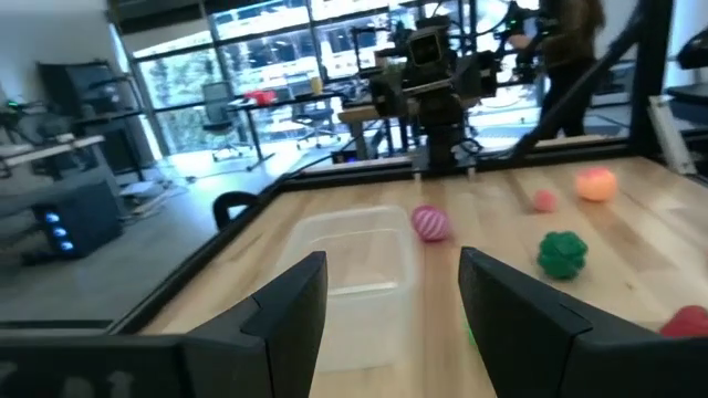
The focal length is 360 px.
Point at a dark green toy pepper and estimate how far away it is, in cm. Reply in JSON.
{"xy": [564, 248], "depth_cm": 36.4}
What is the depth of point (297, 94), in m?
4.079
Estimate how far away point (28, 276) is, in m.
2.668
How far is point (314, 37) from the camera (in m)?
4.115
